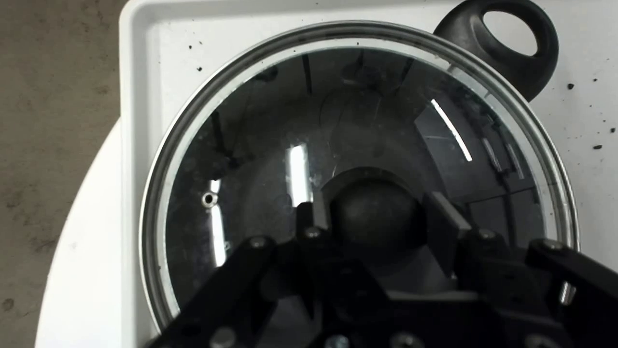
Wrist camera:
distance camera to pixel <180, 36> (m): 0.353
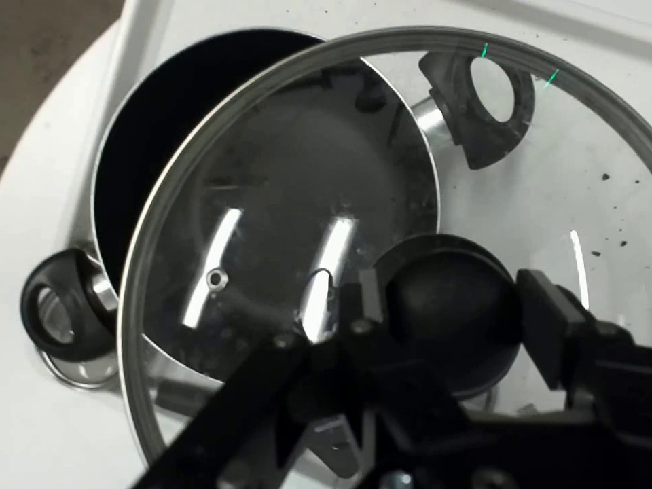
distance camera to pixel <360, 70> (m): 0.231
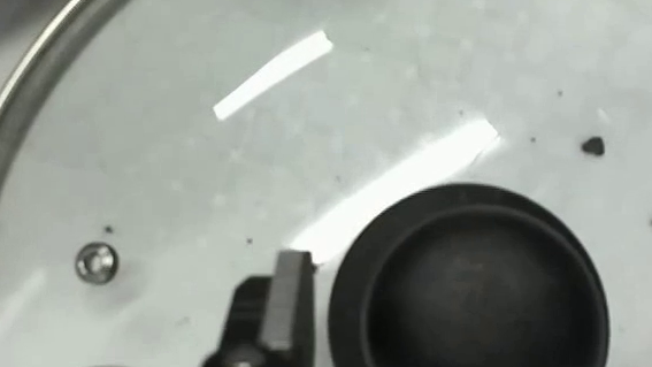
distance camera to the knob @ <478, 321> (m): 0.177
